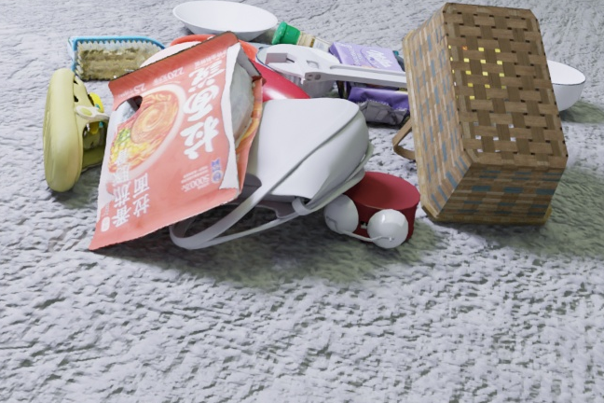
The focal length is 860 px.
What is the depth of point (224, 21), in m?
1.413
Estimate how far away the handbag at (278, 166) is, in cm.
86.2
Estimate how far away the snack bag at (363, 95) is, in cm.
122.0
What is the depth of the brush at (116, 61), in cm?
121.5
